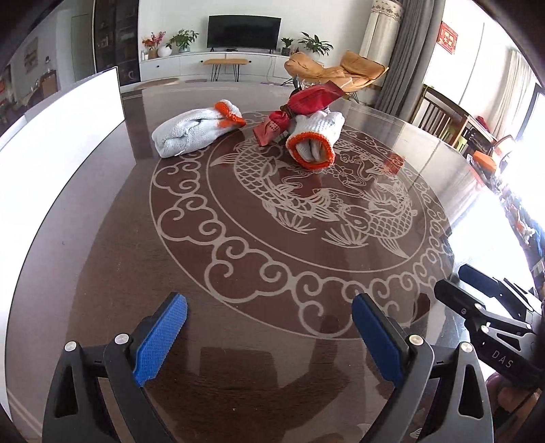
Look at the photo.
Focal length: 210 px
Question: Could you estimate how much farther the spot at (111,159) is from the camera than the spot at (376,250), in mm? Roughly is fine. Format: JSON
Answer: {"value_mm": 31}

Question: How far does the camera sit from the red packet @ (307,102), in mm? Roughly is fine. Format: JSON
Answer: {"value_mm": 198}

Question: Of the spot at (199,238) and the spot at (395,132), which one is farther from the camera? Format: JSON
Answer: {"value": "spot at (395,132)"}

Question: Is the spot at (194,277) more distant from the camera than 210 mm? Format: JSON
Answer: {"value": false}

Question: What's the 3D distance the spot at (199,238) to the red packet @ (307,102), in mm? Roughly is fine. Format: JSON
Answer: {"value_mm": 187}

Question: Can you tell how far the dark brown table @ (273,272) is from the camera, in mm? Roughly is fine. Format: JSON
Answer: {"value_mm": 136}

